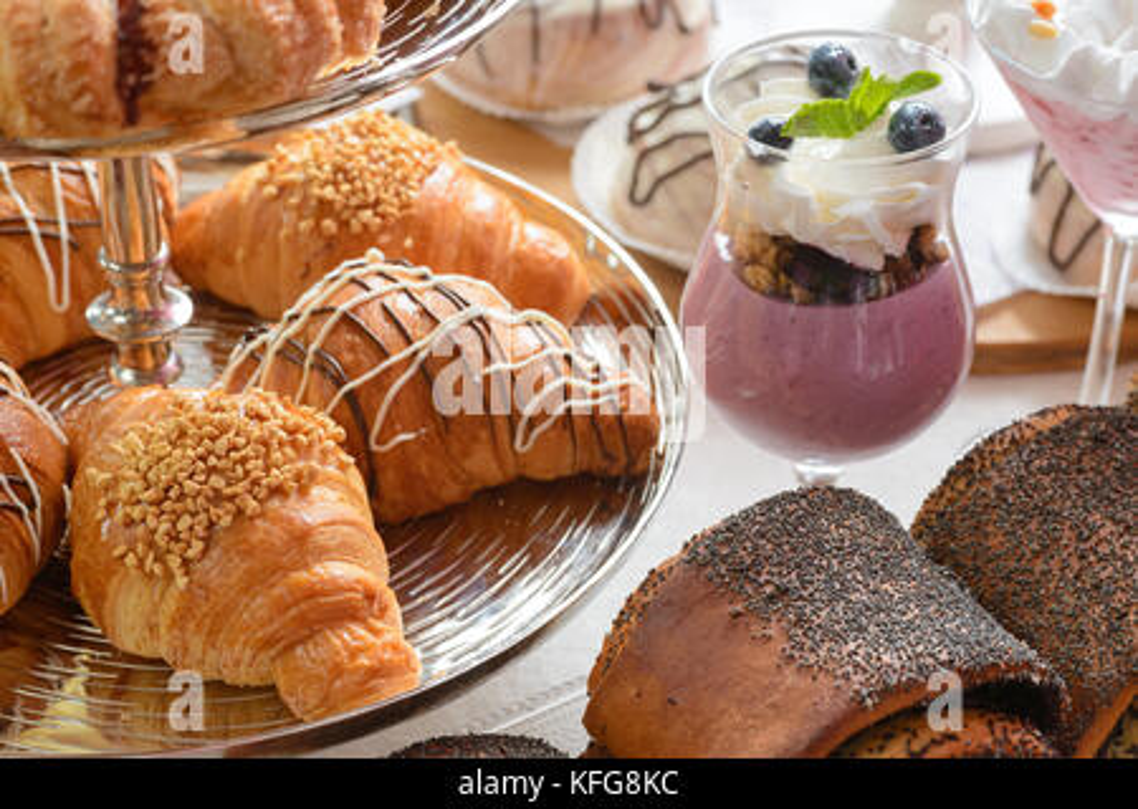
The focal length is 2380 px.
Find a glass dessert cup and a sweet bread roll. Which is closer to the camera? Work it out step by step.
Glass dessert cup: at (825, 279), depth ~ 65.0 cm
Sweet bread roll: at (797, 640), depth ~ 57.3 cm
Depths: 57.3 < 65.0
Answer: sweet bread roll
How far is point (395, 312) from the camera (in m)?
0.660
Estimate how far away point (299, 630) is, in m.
0.598
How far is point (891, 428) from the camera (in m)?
0.685
